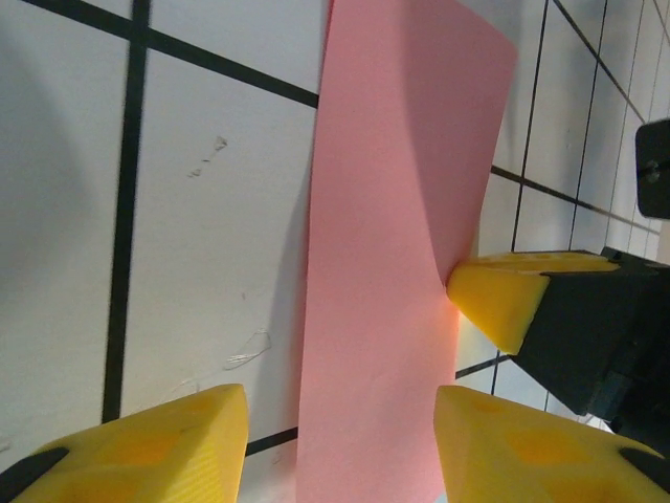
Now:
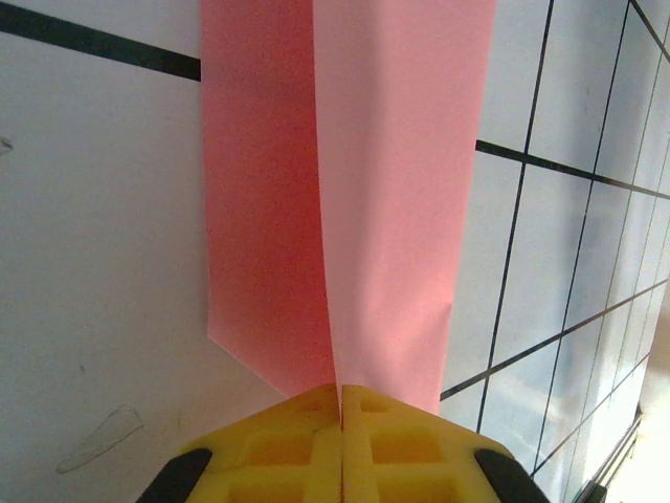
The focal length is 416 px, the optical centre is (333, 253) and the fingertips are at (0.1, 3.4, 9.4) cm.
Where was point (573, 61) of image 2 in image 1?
[556, 108]
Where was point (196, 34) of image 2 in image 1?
[316, 77]
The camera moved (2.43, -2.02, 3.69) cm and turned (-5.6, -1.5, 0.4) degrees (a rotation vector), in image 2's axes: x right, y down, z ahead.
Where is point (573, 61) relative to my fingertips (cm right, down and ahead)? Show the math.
Match in image 1: (556, 108)
Lens distortion: small
Corrected for the turn = (556, 108) rotated by (5.6, 1.5, -0.4) degrees = (579, 56)
Parallax in x = 579 - 573 = 6 px, too small to triangulate
Depth by eye ~ 19.4 cm
Right of the camera ~ 11.4 cm
Down from the camera ~ -9.1 cm
From the fingertips = (right, down, depth) - fingertips = (11.4, -9.1, 19.4) - (0.1, 3.4, 9.4) = (11.3, -12.5, 10.0) cm
Between the fingers? no
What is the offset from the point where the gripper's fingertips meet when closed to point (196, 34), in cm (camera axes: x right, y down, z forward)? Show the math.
Match in image 1: (316, 77)
Lens distortion: small
Corrected for the turn = (316, 77) rotated by (5.6, 1.5, -0.4) degrees = (325, 27)
Parallax in x = 325 - 196 = 129 px
Pixels from centre = 325 - 333 = -8 px
Depth = (focal length * move right - pixels from centre * move ahead) / parallax = (416 * 2.43 - (-8) * 3.69) / 129 = (1010.88 - (-29.52)) / 129 = 1040.4 / 129 = 8.1 cm
Right of the camera = (x - centre x) * depth / focal length = (196 - 333) * 8.1 / 416 = -2.7 cm
Down from the camera = (y - centre y) * depth / focal length = (34 - 253) * 8.1 / 416 = -4.3 cm
From the fingertips = (right, down, depth) - fingertips = (-2.7, -4.3, 8.1) - (0.1, 3.4, 9.4) = (-2.8, -7.7, -1.3) cm
Between the fingers? no
